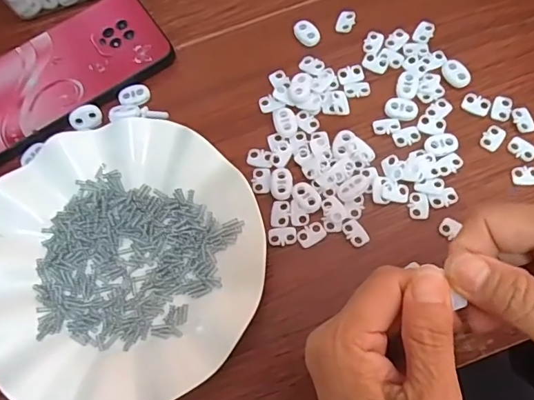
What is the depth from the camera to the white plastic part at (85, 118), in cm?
34.6
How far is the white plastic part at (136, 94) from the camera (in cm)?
35.3
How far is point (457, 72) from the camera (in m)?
0.341
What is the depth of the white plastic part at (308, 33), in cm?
36.2
